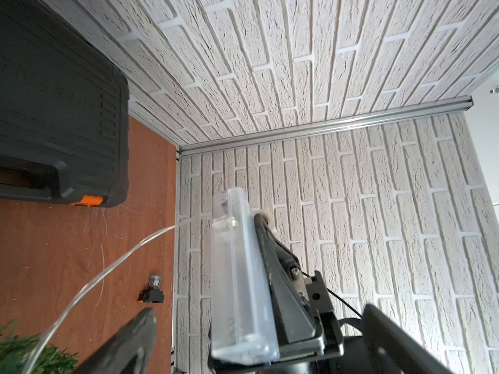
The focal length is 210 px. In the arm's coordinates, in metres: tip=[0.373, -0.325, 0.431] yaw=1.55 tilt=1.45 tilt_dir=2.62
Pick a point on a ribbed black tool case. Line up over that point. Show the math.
Ribbed black tool case: at (40, 97)
Where the gripper would land: left of the picture
Gap right in the picture ≈ -0.007 m, after correcting for the viewing angle (in raw pixels, the point is right of the landing spot)
Gap up in the picture ≈ 0.268 m
Picture right, in the arm's axes = (cos(yaw), sin(yaw)) = (cos(1.55), sin(1.55)) = (0.021, 1.000)
Picture up, in the arm's axes = (-sin(yaw), cos(yaw)) = (-1.000, 0.021)
Move = gap right × picture right + gap up × picture up = -0.007 × (0.021, 1.000) + 0.268 × (-1.000, 0.021) = (-0.268, -0.001) m
New position = tip + move = (0.373, -0.325) + (-0.268, -0.001) = (0.105, -0.326) m
Distance to move = √((-0.268)² + (-0.001)²) = 0.268 m
Lined up to begin with (within 0.02 m)? 0.268 ≥ 0.02, so no
